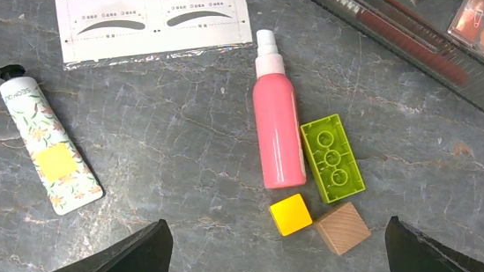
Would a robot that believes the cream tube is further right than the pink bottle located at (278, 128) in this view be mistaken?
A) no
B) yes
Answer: B) yes
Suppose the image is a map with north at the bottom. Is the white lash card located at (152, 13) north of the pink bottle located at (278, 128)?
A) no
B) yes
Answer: A) no
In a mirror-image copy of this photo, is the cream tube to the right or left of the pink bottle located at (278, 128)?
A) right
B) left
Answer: A) right
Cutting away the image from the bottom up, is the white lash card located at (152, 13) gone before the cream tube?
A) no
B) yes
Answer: A) no
